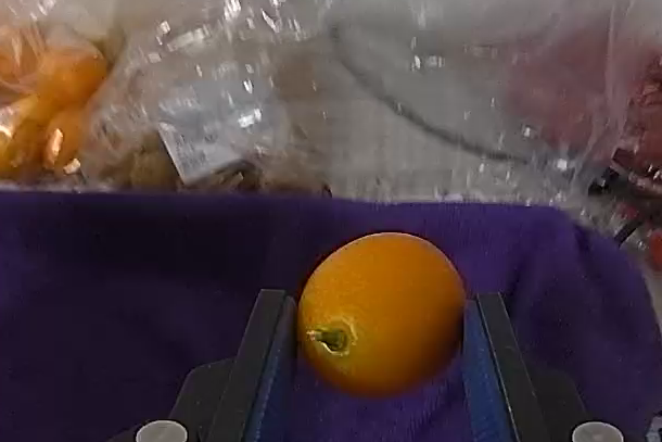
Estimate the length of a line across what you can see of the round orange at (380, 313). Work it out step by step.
Real size: about 2.9 cm
Edges: (380, 234), (380, 395)
Size in pixels = 395 - 234 = 161 px
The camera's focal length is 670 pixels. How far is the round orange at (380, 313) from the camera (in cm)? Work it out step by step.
Distance = focal length * real size / size in pixels = 670 * 2.9 / 161 = 12.1 cm
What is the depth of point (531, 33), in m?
0.200
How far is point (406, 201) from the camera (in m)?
0.264
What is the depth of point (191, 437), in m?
0.077
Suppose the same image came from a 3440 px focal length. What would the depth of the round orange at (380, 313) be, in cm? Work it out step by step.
Distance = focal length * real size / size in pixels = 3440 * 2.9 / 161 = 62.0 cm
